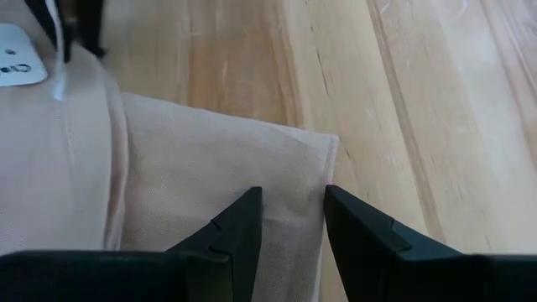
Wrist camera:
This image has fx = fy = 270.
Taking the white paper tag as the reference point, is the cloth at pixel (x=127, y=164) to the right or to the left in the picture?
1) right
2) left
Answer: 1
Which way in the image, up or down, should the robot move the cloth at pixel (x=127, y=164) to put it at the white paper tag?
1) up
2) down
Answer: 1
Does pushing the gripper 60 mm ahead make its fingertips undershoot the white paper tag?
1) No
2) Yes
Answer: 1
